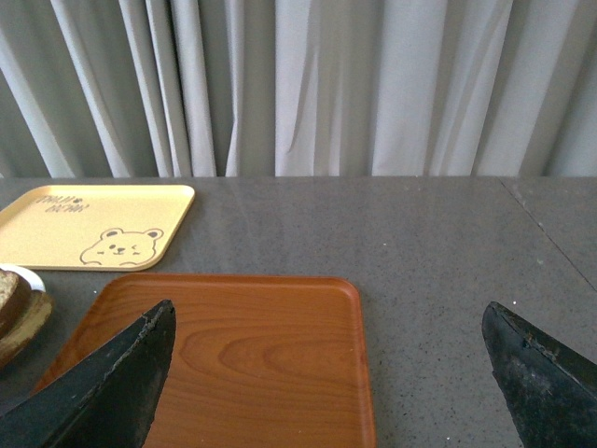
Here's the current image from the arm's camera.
* **point (469, 345) z distance from camera:** 382 millimeters
* **point (40, 352) farther than point (107, 387) by:** 313 millimeters
* **distance from camera to point (102, 189):** 667 millimeters
* **Distance (point (107, 387), point (315, 292)):** 387 millimeters
* **point (103, 36) to point (380, 338) straight line:** 633 millimeters
* **closest to lens, point (380, 338) or point (103, 36):** point (380, 338)
* **lens-to-point (315, 292) distance:** 448 millimeters
